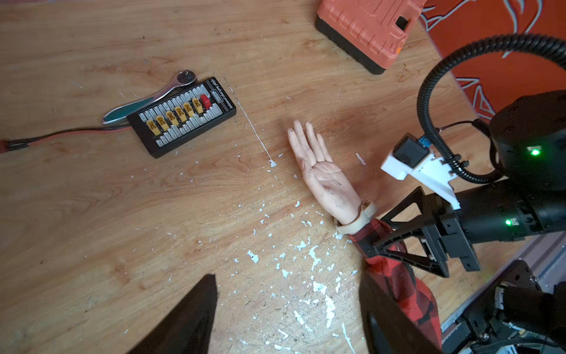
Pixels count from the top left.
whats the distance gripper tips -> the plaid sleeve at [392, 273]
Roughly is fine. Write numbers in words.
Twenty-six centimetres
